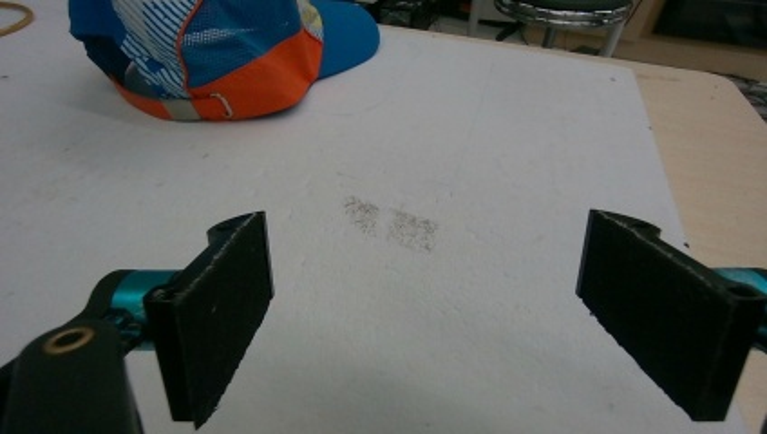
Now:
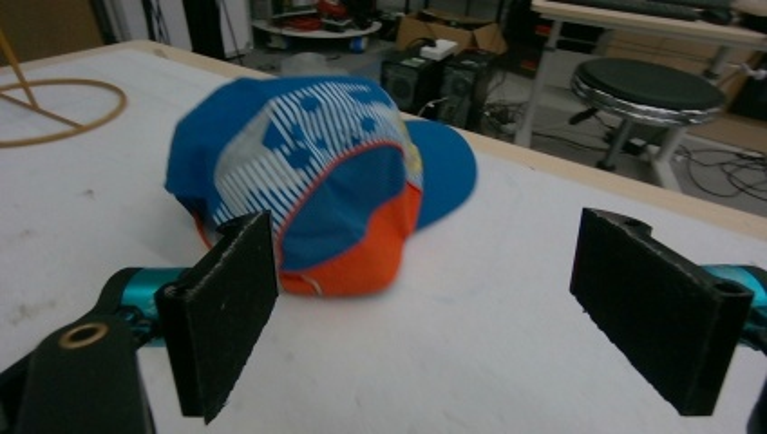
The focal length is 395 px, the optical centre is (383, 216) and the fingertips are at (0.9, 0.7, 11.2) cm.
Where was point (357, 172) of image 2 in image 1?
out of view
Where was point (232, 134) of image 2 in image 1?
out of view
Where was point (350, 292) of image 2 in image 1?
[257, 112]
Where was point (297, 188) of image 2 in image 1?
[187, 1]
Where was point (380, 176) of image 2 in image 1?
[273, 9]
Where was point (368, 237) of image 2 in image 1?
[266, 57]
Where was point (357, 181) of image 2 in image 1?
[247, 5]
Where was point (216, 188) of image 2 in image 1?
[116, 16]
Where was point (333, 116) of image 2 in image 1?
out of view
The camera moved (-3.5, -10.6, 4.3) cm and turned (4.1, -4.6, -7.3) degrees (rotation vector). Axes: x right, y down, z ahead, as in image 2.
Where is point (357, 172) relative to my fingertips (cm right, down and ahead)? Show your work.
Same point in image 1: out of view, so can't triangulate
Depth by eye ≈ 22.3 cm
Right of the camera = (x - centre x) × depth / focal length = (357 - 383) × 22.3 / 395 = -1.5 cm
Down from the camera = (y - centre y) × depth / focal length = (172 - 216) × 22.3 / 395 = -2.5 cm
Offset = (right, down, depth) - fingertips = (-1.5, -2.5, 22.3) - (0.9, 0.7, 11.2) = (-2.4, -3.2, 11.1) cm
Would closing now pinch that exact spot? no
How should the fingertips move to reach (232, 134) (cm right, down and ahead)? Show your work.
Same point in image 1: out of view, so can't triangulate
Depth by eye ≈ 20.7 cm
Right of the camera = (x - centre x) × depth / focal length = (232 - 383) × 20.7 / 395 = -7.9 cm
Down from the camera = (y - centre y) × depth / focal length = (134 - 216) × 20.7 / 395 = -4.3 cm
Offset = (right, down, depth) - fingertips = (-7.9, -4.3, 20.7) - (0.9, 0.7, 11.2) = (-8.8, -5.0, 9.5) cm
Would closing now pinch that exact spot? no
